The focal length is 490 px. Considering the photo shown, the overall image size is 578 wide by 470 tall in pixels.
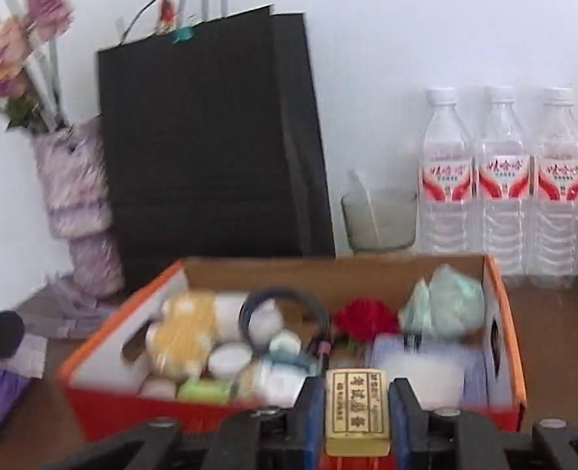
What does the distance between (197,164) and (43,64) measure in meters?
0.242

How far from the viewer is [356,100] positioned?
1.806 feet

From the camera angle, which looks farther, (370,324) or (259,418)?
(370,324)

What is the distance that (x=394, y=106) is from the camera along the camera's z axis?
537 mm

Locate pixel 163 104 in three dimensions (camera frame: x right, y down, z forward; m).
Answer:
(-0.143, -0.146, 0.521)

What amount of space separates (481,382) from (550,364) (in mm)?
75

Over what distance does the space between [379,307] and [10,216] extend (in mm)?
745

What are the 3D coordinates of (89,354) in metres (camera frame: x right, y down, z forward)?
(-0.167, 0.094, 0.370)

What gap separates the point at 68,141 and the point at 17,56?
135 millimetres

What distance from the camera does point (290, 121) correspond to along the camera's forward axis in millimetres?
482

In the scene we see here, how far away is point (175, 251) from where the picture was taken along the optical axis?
571mm

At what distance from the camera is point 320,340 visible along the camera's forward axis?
0.429 m

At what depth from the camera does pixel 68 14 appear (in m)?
0.478

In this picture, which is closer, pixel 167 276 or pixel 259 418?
pixel 259 418

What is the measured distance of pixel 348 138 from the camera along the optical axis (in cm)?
57.0

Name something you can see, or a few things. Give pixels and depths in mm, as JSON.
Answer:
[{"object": "red box", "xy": [505, 327], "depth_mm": 311}, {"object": "gold bar", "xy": [357, 413], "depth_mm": 119}]

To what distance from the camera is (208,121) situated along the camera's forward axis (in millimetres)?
504

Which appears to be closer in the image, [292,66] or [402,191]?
[292,66]
